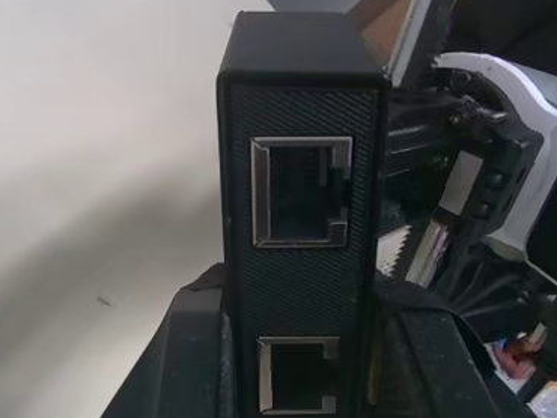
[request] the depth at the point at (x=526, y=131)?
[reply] Around 172 mm
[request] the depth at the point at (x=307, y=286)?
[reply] Around 82 mm
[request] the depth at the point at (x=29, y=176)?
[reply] Around 213 mm
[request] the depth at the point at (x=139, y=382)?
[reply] Around 67 mm
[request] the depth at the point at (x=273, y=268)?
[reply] Around 81 mm
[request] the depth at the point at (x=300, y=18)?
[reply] Around 100 mm
